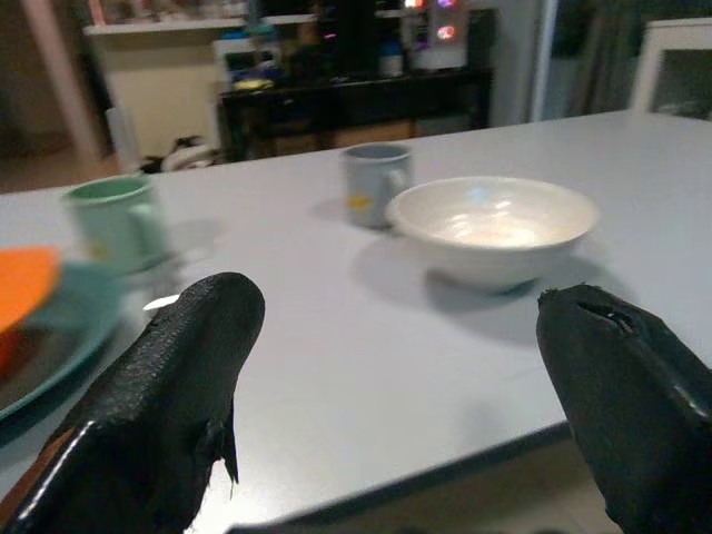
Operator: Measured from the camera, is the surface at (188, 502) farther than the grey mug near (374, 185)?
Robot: no
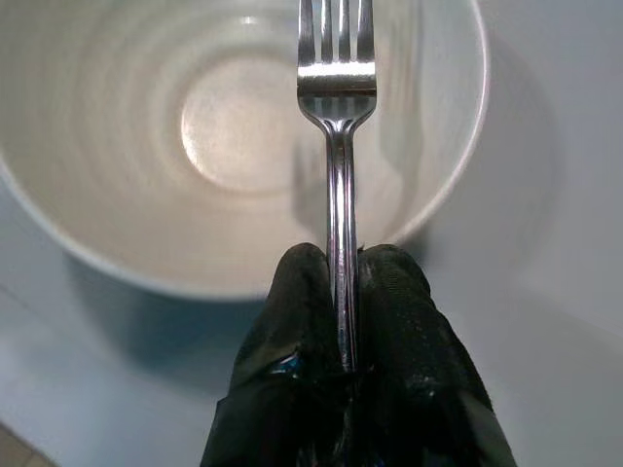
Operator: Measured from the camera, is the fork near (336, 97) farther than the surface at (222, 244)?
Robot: no
